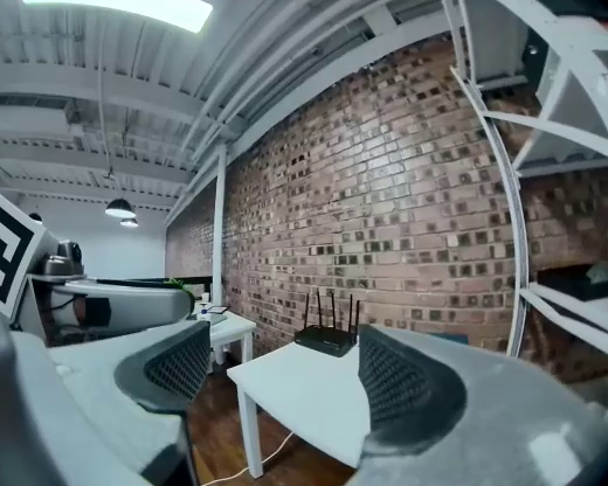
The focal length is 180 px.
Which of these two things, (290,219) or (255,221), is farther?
(255,221)

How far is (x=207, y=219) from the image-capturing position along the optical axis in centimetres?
229.4

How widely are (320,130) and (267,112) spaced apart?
2.730 ft

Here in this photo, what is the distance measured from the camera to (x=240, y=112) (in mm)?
1765

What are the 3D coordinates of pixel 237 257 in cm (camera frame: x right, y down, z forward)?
(-64.8, 14.8, 165.8)

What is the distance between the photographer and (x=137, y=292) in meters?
0.089

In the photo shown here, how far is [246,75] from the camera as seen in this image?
1271 millimetres

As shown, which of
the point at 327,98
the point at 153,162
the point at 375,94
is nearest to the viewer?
the point at 375,94

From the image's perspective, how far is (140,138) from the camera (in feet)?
4.985

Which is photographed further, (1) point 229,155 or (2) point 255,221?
(1) point 229,155

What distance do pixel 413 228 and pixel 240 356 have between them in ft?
6.091

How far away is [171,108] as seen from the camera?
1.180 metres

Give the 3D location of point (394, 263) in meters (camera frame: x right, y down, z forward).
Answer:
(0.415, 0.094, 0.778)

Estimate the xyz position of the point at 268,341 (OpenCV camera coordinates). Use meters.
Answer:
(-0.269, 0.793, 1.294)

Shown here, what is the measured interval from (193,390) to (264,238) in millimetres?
1372

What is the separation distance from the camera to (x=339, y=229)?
97.3 cm

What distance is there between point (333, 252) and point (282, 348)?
55.7 centimetres

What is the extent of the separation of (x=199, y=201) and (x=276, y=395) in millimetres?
3051

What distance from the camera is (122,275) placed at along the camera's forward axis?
3.373 m

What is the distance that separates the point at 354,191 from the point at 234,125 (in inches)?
68.47

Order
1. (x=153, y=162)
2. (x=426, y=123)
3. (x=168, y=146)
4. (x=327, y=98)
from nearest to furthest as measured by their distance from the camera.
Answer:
1. (x=426, y=123)
2. (x=327, y=98)
3. (x=168, y=146)
4. (x=153, y=162)

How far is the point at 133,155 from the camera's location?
2.026 meters
